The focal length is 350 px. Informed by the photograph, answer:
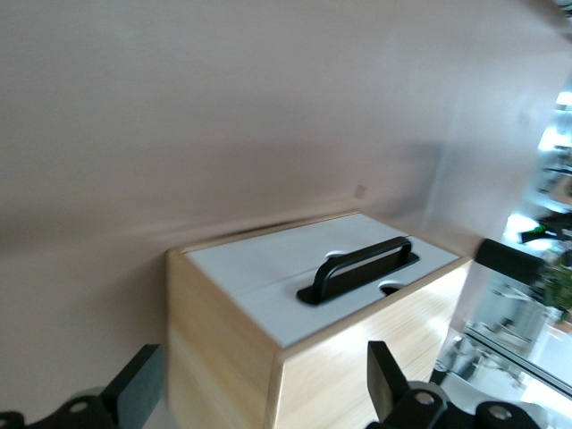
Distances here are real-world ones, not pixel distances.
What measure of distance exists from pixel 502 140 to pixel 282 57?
83.6cm

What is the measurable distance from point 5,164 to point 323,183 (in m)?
0.378

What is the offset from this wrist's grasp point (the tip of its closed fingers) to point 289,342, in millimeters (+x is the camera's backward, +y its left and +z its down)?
(-114, -11, 38)

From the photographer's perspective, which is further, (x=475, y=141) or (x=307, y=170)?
(x=475, y=141)

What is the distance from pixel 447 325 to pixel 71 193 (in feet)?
1.666

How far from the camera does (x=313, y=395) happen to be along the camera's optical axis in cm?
30.8

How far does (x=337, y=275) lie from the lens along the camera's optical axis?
1.181 ft

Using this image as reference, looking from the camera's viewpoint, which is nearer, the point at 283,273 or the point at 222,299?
the point at 222,299

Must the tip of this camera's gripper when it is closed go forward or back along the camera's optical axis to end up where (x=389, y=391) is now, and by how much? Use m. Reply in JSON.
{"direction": "back", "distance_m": 0.050}

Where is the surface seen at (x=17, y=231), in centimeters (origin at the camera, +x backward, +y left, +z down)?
(-29.5, 23.3, 1.2)

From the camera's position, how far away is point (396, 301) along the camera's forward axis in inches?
13.96

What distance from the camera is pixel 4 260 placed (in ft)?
0.972

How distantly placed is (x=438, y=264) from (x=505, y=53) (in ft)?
2.042

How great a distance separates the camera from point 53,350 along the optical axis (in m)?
0.353

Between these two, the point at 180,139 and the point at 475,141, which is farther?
the point at 475,141

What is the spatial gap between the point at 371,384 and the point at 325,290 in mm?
201

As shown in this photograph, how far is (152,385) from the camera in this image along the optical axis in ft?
0.454

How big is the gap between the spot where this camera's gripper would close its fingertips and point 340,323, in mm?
160

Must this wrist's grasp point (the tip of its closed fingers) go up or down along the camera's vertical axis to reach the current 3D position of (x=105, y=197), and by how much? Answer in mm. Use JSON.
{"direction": "up", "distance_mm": 82}

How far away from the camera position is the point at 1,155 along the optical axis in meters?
0.269

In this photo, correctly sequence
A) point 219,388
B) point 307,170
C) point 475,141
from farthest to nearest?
point 475,141, point 307,170, point 219,388

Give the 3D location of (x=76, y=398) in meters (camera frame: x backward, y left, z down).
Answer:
(-0.106, 0.066, 0.056)

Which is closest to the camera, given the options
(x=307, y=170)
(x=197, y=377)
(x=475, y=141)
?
(x=197, y=377)

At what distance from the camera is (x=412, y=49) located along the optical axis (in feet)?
1.807

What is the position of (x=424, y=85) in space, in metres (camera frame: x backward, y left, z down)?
(-0.612, -0.242, -0.236)

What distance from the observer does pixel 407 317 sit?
39.2 cm

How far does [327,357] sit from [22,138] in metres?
0.309
